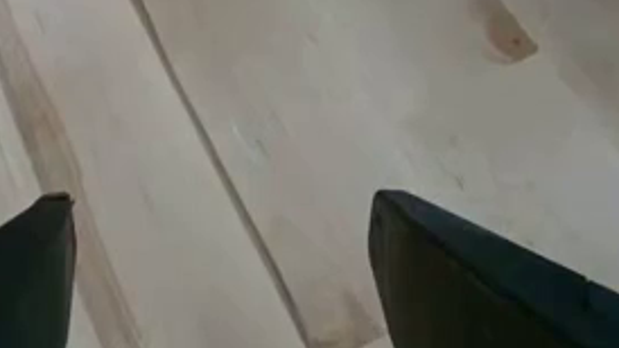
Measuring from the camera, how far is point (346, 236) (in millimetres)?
184

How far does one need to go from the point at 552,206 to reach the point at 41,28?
0.142 meters

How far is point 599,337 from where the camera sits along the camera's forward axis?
0.071 meters

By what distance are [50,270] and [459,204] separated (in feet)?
0.398

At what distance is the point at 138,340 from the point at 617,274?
0.110 meters

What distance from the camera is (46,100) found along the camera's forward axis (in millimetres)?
194

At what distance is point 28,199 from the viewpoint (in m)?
0.185

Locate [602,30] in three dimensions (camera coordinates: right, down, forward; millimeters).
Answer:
(73, -37, 202)

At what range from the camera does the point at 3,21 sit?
202 mm

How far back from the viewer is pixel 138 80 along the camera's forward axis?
0.643 ft

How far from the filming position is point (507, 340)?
79 millimetres

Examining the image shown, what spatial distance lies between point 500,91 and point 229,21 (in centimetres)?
7.3

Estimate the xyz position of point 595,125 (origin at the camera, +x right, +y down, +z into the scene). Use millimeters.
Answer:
(68, -12, 194)

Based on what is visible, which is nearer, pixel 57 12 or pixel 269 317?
pixel 269 317

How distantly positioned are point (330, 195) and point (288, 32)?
0.154ft

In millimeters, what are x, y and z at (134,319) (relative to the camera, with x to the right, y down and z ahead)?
(-43, 35, 177)

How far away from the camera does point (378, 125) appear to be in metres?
0.193

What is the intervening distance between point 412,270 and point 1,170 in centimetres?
13.1

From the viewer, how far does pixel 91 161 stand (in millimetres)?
188
